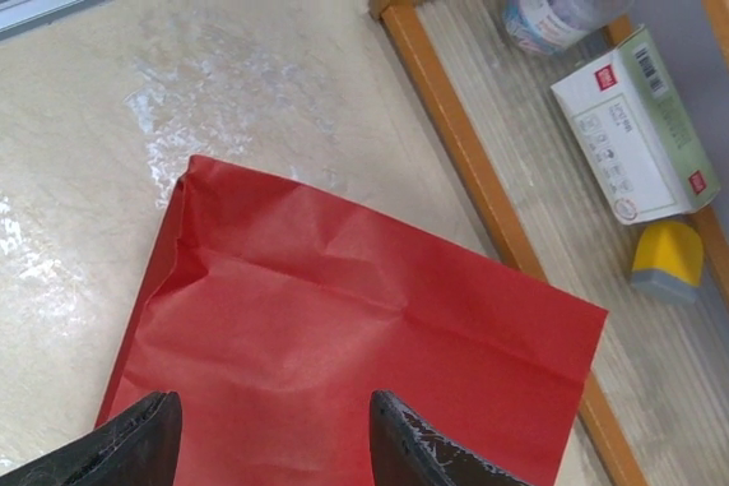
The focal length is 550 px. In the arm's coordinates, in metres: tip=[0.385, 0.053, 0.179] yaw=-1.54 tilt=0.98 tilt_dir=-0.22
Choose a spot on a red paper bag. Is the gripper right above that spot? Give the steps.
Red paper bag: pixel (310, 305)
Going straight down, the gripper lands at: (208, 385)
Error right in the image ≈ 0.044 m
Error up in the image ≈ 0.036 m
Image right, in the arm's axes = (cos(yaw), sin(yaw)) = (cos(-1.54), sin(-1.54)) = (0.031, -1.000)
Image up, in the arm's axes = (-sin(yaw), cos(yaw)) = (1.000, 0.031)
Move = error right * image right + error up * image up = 0.044 * (0.031, -1.000) + 0.036 * (1.000, 0.031) = (0.037, -0.043) m
Target = tip + move = (0.385, 0.053) + (0.037, -0.043) = (0.422, 0.010) m
Length of the move = sqrt(0.037^2 + (-0.043)^2) = 0.057 m
Lined up (within 0.02 m)? 0.057 >= 0.02, so no
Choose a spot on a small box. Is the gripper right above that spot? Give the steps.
Small box: pixel (625, 111)
Going straight down, the gripper lands at: (208, 385)
Error right in the image ≈ 0.255 m
Error up in the image ≈ 0.165 m
Image right, in the arm's axes = (cos(yaw), sin(yaw)) = (cos(-1.54), sin(-1.54)) = (0.031, -1.000)
Image up, in the arm's axes = (-sin(yaw), cos(yaw)) = (1.000, 0.031)
Move = error right * image right + error up * image up = 0.255 * (0.031, -1.000) + 0.165 * (1.000, 0.031) = (0.173, -0.250) m
Target = tip + move = (0.385, 0.053) + (0.173, -0.250) = (0.558, -0.197) m
Length of the move = sqrt(0.173^2 + (-0.250)^2) = 0.304 m
Lined up (within 0.02 m)? 0.304 >= 0.02, so no
